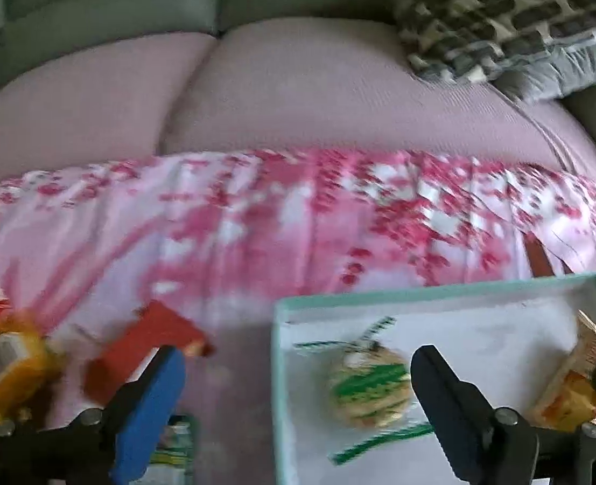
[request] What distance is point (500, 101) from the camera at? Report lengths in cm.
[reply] It's roughly 39.9 cm from the lens.
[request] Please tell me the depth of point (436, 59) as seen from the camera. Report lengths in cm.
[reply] Point (436, 59) sits about 40.1 cm away.
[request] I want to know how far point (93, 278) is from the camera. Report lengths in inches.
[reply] I'd estimate 8.8 in.
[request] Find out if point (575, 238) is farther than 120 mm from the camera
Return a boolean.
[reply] True
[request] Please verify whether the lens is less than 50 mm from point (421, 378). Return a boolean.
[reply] False
